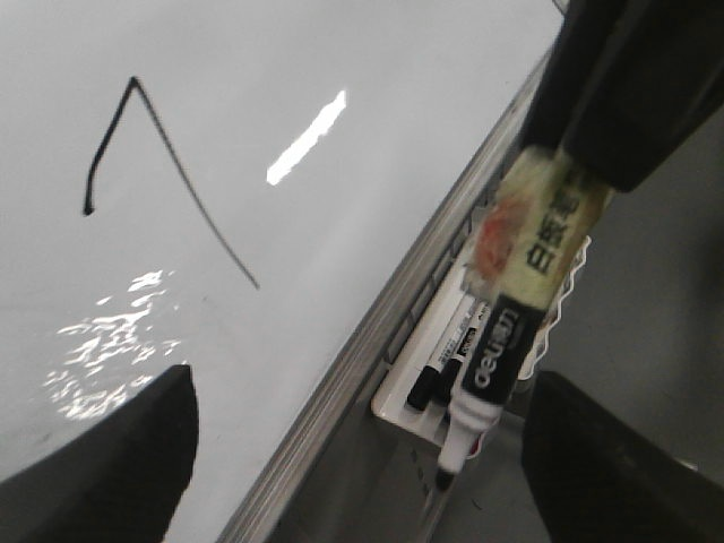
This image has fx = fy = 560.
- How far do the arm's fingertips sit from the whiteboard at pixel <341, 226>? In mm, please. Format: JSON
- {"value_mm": 166}
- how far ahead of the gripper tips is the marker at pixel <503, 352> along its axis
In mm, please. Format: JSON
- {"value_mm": 35}
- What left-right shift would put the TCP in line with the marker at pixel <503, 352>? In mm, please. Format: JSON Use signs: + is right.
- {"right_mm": 39}
